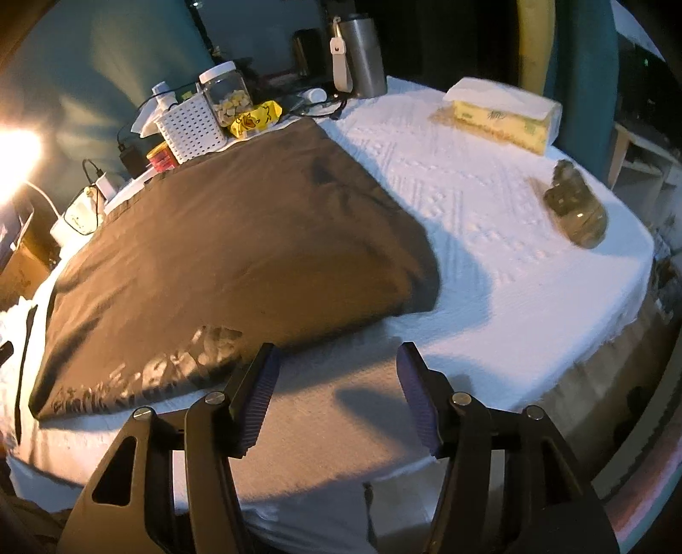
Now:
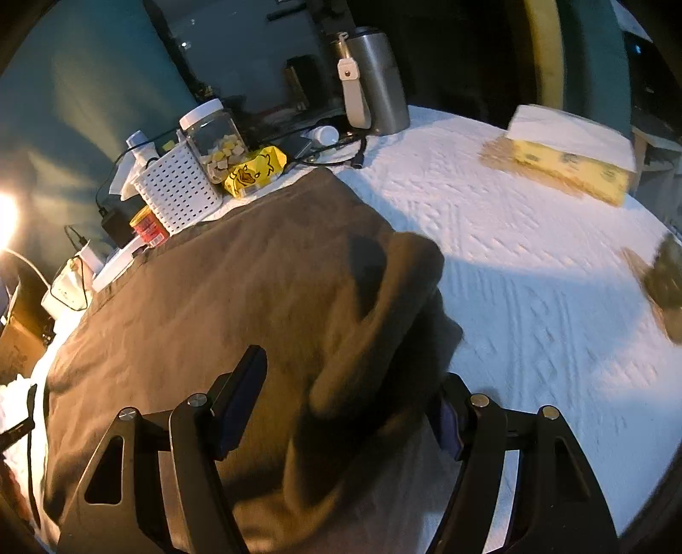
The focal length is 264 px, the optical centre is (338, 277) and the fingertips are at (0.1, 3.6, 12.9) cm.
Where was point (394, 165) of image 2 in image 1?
[361, 118]
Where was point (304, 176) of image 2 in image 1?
[293, 123]
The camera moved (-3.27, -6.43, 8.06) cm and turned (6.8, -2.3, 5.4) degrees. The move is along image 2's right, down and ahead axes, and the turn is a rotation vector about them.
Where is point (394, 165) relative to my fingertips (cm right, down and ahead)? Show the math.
Same point in image 1: (361, 118)
Lens distortion: too large to triangulate
Depth by eye ≈ 26.0 cm
Right of the camera ≈ 6.0 cm
Down from the camera ≈ -12.0 cm
Offset = (right, down, depth) - fingertips = (6.0, -12.0, 26.0) - (0.1, 3.6, 12.9) = (5.9, -15.6, 13.1) cm
Between the fingers? no
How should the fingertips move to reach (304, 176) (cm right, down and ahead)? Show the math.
Same point in image 1: (293, 123)
Lens distortion: too large to triangulate
Depth by eye ≈ 27.2 cm
Right of the camera ≈ -3.7 cm
Down from the camera ≈ -11.0 cm
Offset = (right, down, depth) - fingertips = (-3.7, -11.0, 27.2) - (0.1, 3.6, 12.9) = (-3.8, -14.6, 14.3) cm
Between the fingers? no
